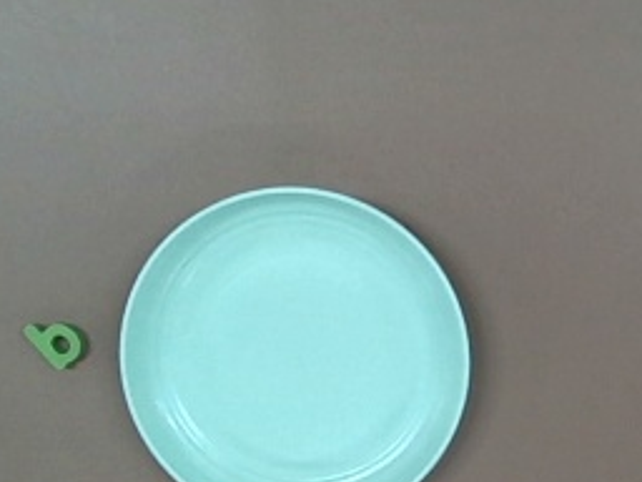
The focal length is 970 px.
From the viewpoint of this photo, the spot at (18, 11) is 59 centimeters away.
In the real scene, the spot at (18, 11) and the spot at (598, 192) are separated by 34 centimeters, point to point.
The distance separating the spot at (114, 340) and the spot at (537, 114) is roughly 28 centimeters.
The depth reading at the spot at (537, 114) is 55 centimeters.
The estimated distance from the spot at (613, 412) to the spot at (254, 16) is 31 centimeters.
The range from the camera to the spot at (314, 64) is 57 centimeters.
